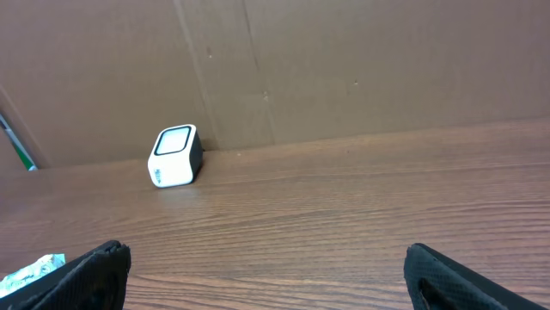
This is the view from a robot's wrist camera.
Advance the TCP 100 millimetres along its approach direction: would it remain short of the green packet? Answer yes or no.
yes

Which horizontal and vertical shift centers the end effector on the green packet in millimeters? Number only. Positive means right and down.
-302, 217

